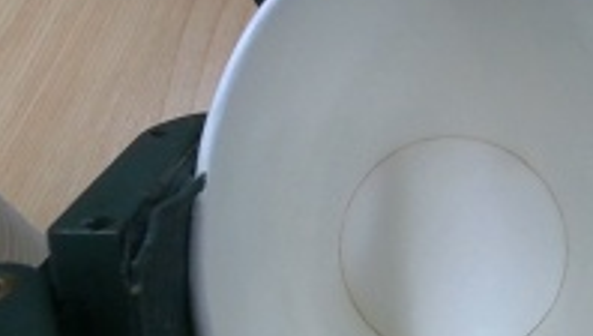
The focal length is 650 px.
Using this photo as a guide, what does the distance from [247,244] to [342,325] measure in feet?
0.070

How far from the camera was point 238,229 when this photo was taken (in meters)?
0.089

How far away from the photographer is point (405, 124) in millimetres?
99

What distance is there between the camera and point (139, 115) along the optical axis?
0.268 metres

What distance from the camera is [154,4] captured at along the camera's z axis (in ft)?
0.987

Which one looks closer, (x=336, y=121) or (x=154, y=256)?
(x=154, y=256)

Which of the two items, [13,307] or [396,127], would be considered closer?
[13,307]

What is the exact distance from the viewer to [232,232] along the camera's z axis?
0.290 feet

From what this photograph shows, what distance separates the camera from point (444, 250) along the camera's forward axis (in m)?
0.102

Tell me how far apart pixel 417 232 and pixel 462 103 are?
22 millimetres

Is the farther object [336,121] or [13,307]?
[336,121]

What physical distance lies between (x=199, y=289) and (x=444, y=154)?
0.140ft

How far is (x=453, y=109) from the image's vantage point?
0.097 meters

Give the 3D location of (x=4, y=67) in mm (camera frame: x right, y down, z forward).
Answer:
(-119, -42, 288)

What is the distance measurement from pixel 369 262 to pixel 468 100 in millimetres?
30

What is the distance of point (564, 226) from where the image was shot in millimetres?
97

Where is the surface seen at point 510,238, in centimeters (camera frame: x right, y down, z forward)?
(3.4, 1.1, 10.0)

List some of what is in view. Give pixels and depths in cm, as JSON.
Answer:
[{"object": "paper cup", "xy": [459, 244], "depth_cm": 10.2}]
